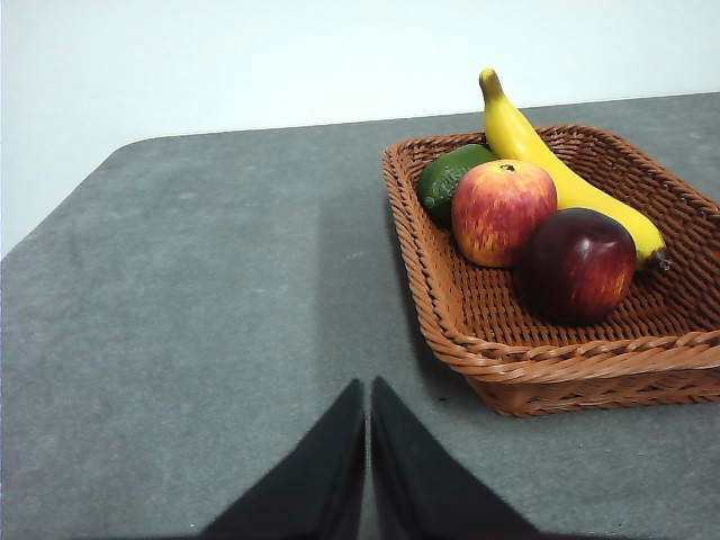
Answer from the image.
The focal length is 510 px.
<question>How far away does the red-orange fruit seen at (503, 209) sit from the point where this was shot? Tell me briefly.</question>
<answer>Its depth is about 32cm.</answer>
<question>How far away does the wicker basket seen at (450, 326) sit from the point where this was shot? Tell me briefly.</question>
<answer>Its depth is about 23cm.</answer>
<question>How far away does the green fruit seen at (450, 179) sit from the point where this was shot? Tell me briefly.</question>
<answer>Its depth is about 38cm.</answer>
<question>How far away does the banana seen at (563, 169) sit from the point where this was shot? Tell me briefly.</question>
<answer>Its depth is about 38cm.</answer>
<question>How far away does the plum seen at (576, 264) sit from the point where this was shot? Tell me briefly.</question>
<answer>Its depth is about 27cm.</answer>
